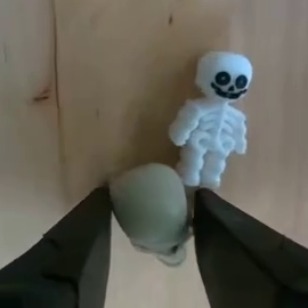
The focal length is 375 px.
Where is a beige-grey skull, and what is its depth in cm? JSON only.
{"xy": [150, 216], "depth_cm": 9.3}
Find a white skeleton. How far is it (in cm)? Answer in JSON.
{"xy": [214, 120], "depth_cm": 9.1}
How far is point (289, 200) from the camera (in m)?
0.11
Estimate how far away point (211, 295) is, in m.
0.09
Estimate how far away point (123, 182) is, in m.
0.10
